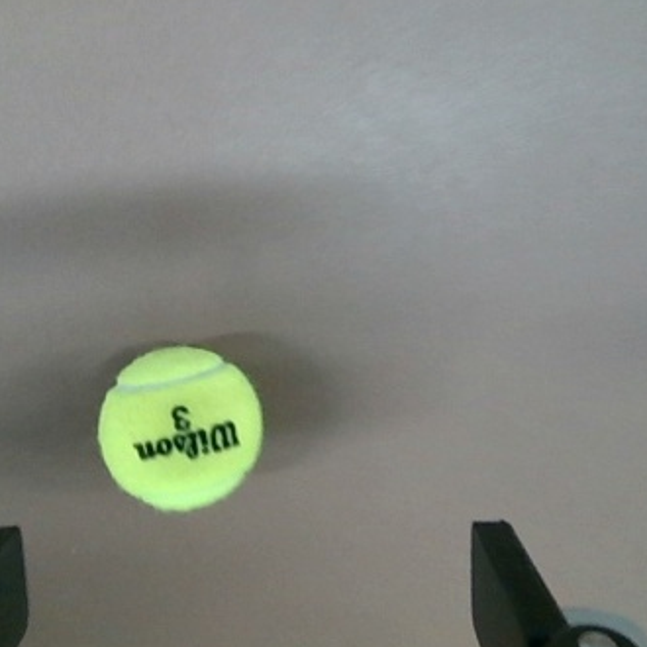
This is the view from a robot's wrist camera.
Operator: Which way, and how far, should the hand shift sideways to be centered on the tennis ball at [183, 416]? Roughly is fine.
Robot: That's 33 millimeters to the left.
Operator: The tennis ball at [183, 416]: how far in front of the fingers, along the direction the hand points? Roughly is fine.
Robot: Still 132 millimeters.
